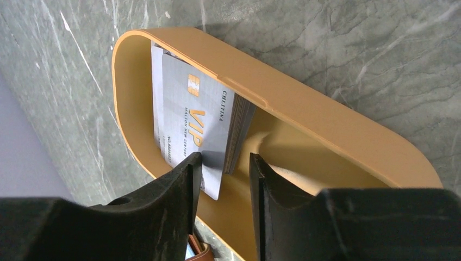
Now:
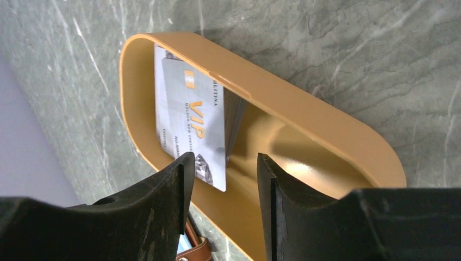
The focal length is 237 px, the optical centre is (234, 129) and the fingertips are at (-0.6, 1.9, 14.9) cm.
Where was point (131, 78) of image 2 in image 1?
[125, 79]
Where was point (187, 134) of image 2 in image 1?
[183, 137]
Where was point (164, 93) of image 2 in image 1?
[162, 94]
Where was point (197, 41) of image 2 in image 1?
[199, 37]
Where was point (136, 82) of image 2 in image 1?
[130, 84]
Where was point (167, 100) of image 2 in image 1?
[164, 102]
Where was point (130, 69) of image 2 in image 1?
[123, 68]
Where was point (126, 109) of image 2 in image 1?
[120, 110]
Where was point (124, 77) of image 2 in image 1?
[117, 76]
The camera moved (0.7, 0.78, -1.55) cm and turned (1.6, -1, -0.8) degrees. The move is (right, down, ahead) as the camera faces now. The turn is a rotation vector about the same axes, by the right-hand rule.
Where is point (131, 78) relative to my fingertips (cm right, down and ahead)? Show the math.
Same point in image 1: (125, 79)
Lens distortion: small
Corrected for the turn = (125, 79) rotated by (-1.6, 1, 0.8) degrees = (131, 85)
Shift in y = 85 - 78 = 7 px, too small to triangulate
Estimated depth: about 17.4 cm
Right of the camera = (x - centre x) * depth / focal length = (131 - 234) * 17.4 / 237 = -7.6 cm
Down from the camera = (y - centre y) * depth / focal length = (78 - 129) * 17.4 / 237 = -3.7 cm
From the fingertips = (right, down, depth) - fingertips = (-7.6, -3.7, 17.4) - (-0.6, 1.9, 14.9) = (-7.0, -5.6, 2.5) cm
Between the fingers? no
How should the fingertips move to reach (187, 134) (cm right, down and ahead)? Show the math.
Same point in image 1: (183, 137)
Lens distortion: small
Corrected for the turn = (183, 137) rotated by (-1.6, 1, 0.8) degrees = (187, 143)
Shift in y = 143 - 134 = 9 px, too small to triangulate
Estimated depth: about 16.7 cm
Right of the camera = (x - centre x) * depth / focal length = (187 - 234) * 16.7 / 237 = -3.3 cm
Down from the camera = (y - centre y) * depth / focal length = (134 - 129) * 16.7 / 237 = 0.4 cm
From the fingertips = (right, down, depth) - fingertips = (-3.3, 0.4, 16.7) - (-0.6, 1.9, 14.9) = (-2.7, -1.5, 1.8) cm
Between the fingers? no
